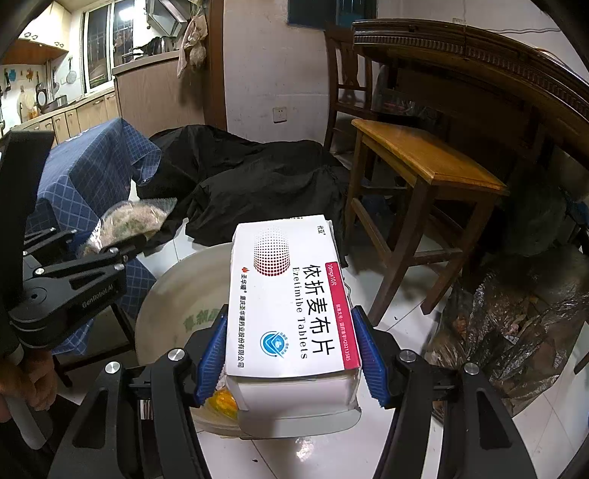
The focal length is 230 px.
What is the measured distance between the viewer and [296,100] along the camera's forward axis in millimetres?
1204

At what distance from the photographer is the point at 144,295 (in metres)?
0.25

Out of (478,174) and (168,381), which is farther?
(478,174)

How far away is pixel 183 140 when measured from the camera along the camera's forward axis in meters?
0.85

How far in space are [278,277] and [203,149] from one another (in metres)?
0.96

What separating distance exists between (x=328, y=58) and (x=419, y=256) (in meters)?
1.31

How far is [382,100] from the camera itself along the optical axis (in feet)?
4.34

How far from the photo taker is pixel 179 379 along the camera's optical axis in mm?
63

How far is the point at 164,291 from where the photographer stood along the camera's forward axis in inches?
10.67

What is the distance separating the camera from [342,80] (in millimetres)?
1213

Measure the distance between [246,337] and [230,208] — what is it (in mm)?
666

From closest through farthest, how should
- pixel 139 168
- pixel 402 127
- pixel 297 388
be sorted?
1. pixel 297 388
2. pixel 402 127
3. pixel 139 168

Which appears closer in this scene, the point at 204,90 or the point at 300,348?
the point at 300,348

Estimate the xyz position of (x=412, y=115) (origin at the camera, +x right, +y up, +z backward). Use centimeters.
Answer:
(74.8, 80.0, -120.2)

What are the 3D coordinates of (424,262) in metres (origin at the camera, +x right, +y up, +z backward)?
(0.273, -0.045, -0.437)

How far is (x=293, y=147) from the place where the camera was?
1103 millimetres

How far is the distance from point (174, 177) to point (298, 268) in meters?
0.95

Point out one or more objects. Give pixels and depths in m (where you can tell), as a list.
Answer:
- white tiled floor (331,457)
- dark crinkled plastic bag (520,324)
- white tablet box (289,298): 0.110 m
- wooden stool (422,162): 0.321 m
